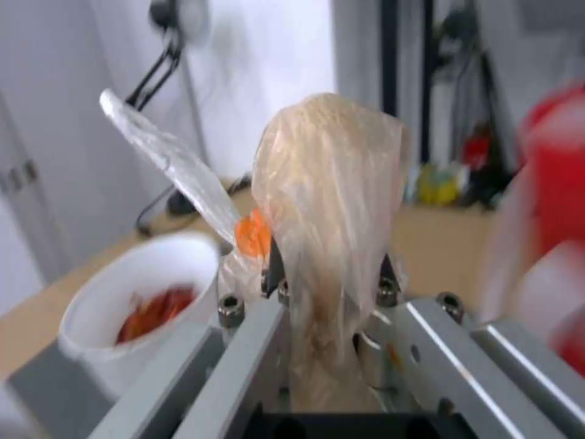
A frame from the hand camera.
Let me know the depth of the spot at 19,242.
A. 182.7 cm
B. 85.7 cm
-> B
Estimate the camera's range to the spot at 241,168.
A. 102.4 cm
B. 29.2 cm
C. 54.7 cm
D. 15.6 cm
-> A
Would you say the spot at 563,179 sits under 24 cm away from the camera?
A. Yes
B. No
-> A
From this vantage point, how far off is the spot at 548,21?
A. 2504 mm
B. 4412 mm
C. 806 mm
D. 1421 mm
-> D
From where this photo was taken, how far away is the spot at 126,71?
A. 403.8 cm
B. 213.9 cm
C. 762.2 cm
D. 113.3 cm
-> D
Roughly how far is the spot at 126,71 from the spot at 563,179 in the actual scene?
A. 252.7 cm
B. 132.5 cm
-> B
